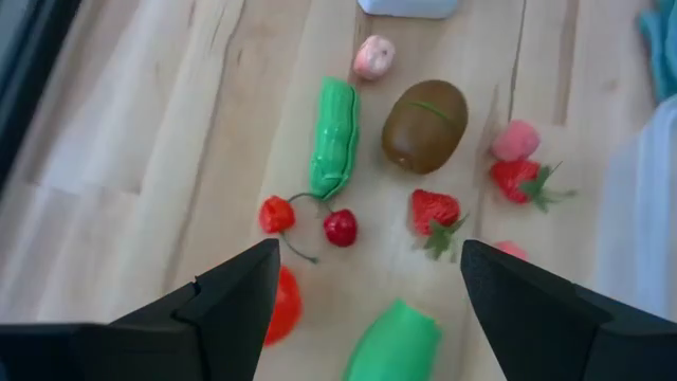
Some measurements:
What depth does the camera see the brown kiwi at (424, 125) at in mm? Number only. 221
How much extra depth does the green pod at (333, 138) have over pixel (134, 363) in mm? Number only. 193
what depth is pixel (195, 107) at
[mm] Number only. 263
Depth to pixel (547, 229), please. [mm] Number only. 252
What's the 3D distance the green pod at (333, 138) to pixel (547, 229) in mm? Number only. 172
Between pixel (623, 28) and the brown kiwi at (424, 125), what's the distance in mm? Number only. 213
